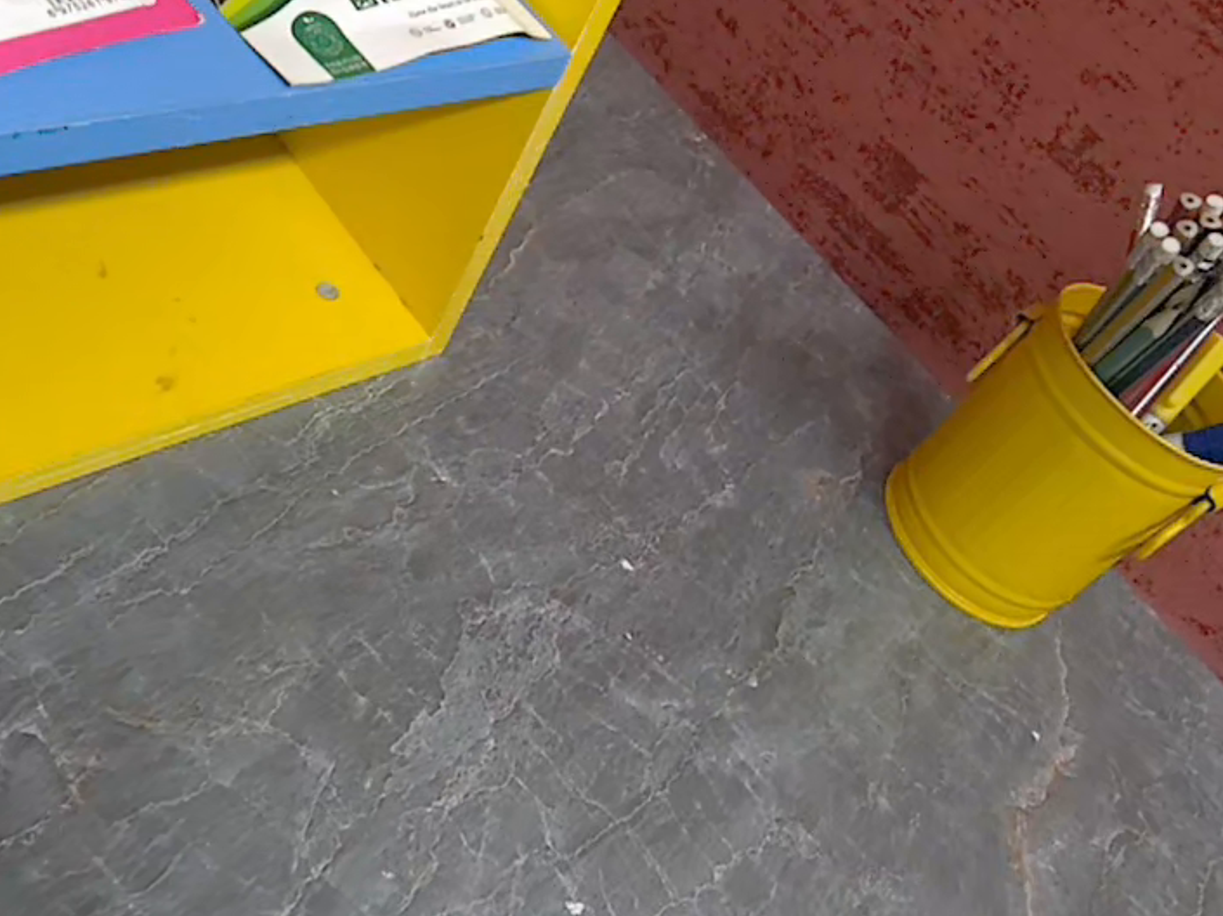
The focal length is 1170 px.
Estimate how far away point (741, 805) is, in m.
0.419
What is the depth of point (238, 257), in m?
0.467
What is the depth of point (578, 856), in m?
0.383
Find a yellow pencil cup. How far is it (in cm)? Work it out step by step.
Position in the image: (1048, 490)
Opposite edges: (918, 568), (1126, 411)
Span in pixels = sqrt((1126 - 918)**2 + (568 - 411)**2) = 261 px
Real span ~ 10.9 cm
Distance from the camera = focal length * real span / span in pixels = 1170 * 10.9 / 261 = 48.9 cm
